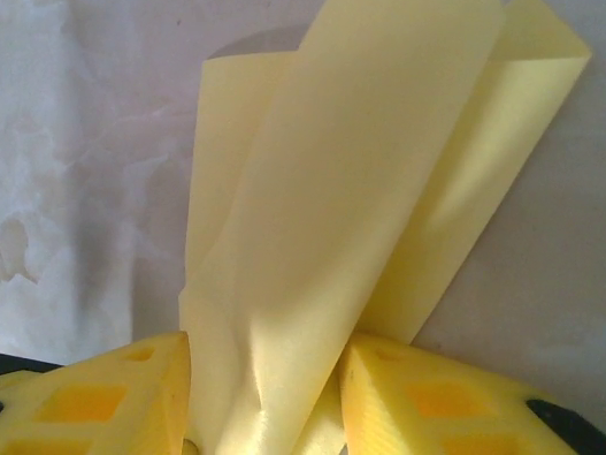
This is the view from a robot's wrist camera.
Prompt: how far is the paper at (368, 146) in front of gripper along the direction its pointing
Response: about 7 mm

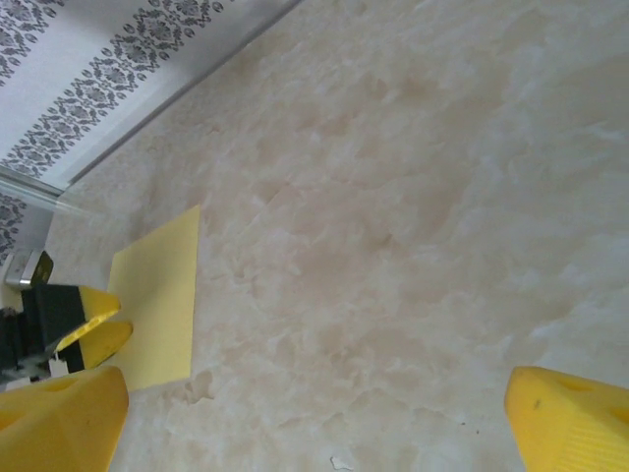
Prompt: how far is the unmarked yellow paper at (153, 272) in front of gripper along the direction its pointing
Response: about 340 mm

